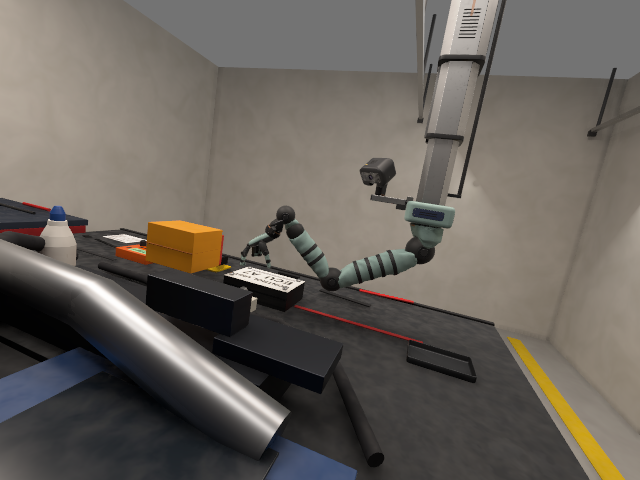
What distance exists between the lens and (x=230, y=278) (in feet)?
4.367

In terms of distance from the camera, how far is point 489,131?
140.83 inches

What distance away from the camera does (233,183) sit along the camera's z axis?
4.798m

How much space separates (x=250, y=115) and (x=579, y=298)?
15.830 ft

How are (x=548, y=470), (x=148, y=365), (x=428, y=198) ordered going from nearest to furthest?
(x=148, y=365) < (x=548, y=470) < (x=428, y=198)

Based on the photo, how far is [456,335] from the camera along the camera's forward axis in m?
1.310

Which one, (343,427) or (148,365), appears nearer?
(148,365)

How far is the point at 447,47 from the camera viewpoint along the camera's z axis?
1.043 metres

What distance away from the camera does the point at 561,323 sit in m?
3.403

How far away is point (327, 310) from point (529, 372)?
253.2cm

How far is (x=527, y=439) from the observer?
29.22 inches

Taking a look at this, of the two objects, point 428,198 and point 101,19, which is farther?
point 101,19

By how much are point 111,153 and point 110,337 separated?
3.739 meters

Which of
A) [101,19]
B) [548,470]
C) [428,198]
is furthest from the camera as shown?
[101,19]

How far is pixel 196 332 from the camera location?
0.762m

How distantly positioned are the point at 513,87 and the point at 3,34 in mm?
4934

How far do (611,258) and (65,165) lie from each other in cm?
539.5

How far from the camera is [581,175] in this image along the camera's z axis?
333.2 cm

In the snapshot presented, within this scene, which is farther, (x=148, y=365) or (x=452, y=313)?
(x=452, y=313)

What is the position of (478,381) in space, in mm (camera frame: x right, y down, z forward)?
(519, 463, 970)

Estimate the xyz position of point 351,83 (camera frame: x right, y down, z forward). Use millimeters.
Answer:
(430, -2136, 4043)

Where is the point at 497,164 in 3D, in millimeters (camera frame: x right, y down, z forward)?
(2148, -914, 3584)

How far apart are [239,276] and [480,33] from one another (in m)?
1.300
